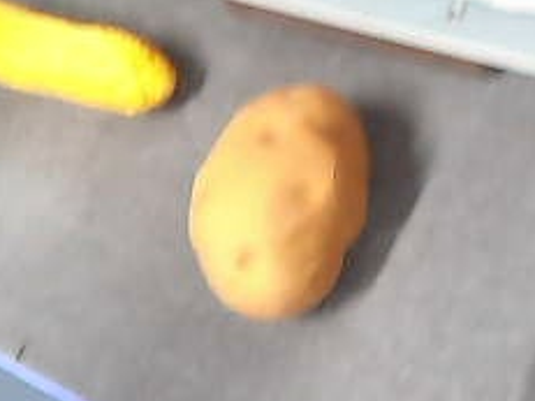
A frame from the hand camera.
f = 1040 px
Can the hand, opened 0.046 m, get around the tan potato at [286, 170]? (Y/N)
N
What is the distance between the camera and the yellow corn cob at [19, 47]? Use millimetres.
around 499 mm
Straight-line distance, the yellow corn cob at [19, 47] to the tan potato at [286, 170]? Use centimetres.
around 18.5 cm
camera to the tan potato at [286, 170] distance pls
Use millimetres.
around 379 mm
